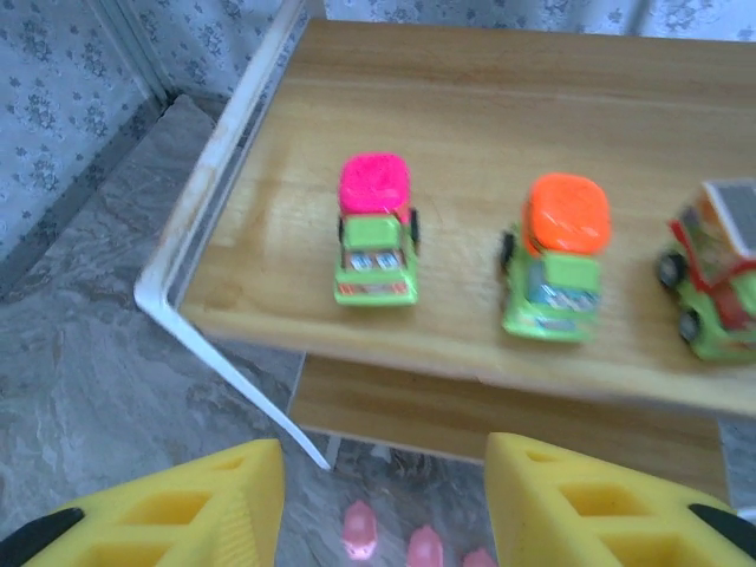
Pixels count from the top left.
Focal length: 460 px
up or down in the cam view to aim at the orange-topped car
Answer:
up
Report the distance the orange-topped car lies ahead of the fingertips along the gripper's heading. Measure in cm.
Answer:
approx. 6.7 cm
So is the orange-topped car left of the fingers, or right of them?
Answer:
right
